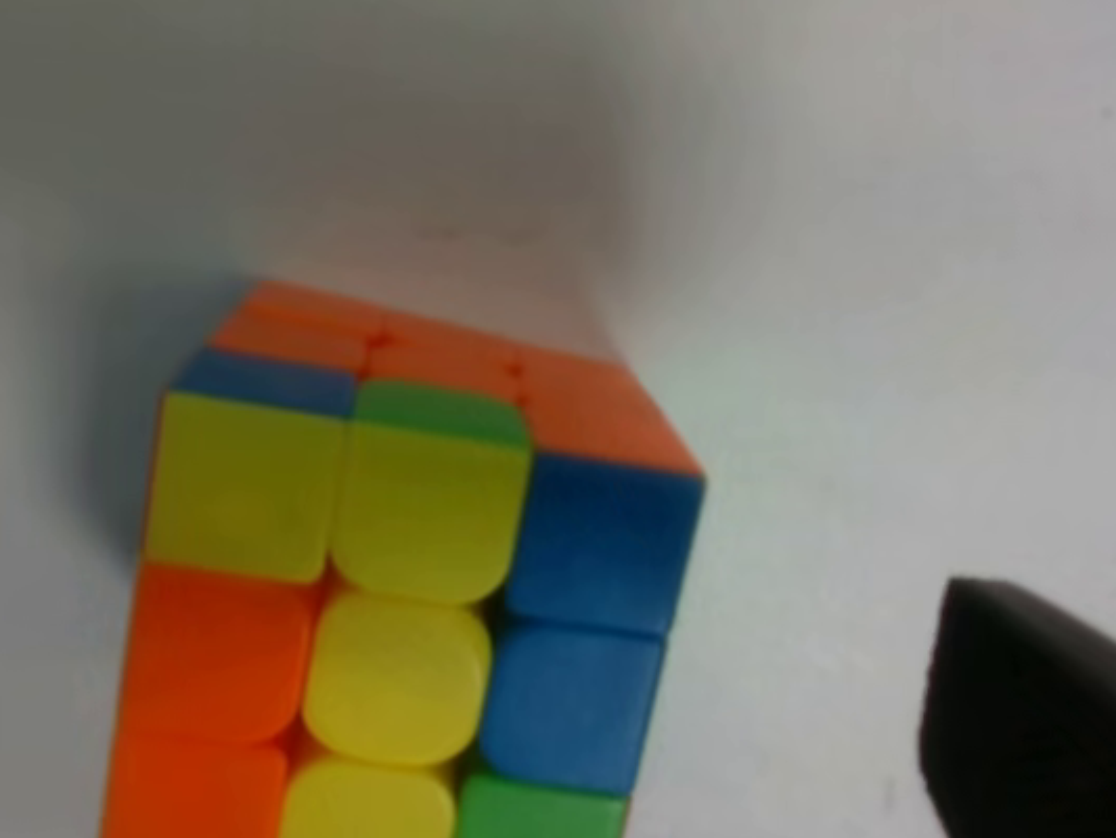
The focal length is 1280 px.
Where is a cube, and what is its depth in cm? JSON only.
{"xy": [570, 690], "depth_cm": 13.9}
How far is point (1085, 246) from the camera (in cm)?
19.4
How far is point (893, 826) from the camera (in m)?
0.22
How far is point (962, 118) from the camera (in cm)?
18.8
